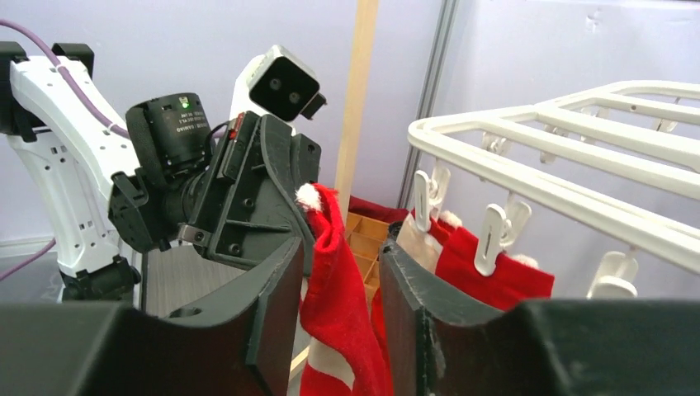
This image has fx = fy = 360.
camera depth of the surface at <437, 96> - 37.4 inches
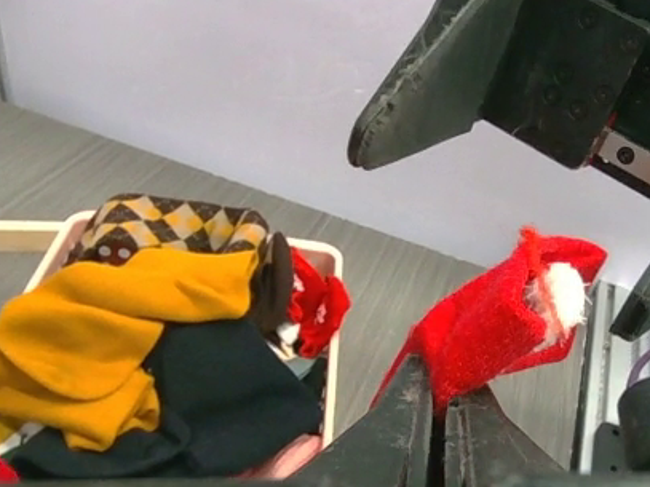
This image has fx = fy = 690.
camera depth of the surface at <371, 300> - 26.0 inches
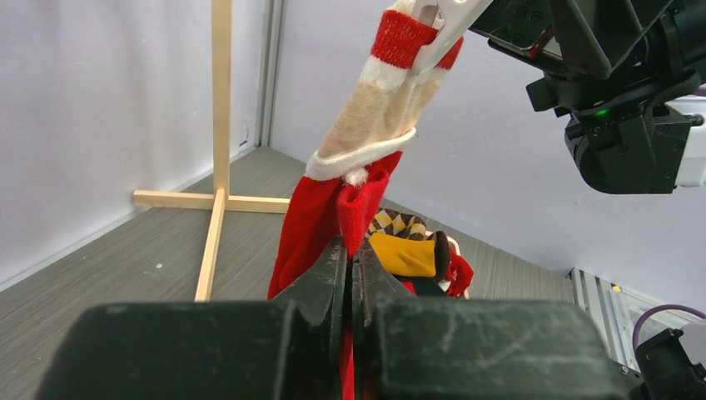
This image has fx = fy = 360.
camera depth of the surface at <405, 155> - 29.0 inches
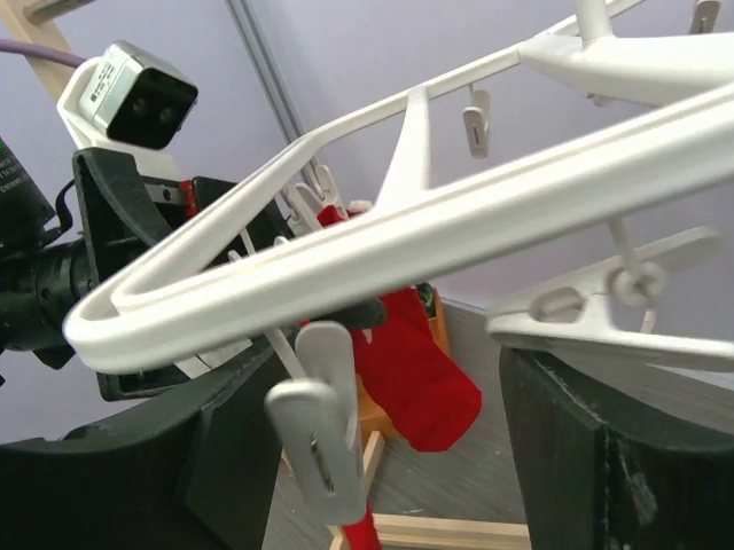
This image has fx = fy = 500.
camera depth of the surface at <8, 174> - 10.3 inches
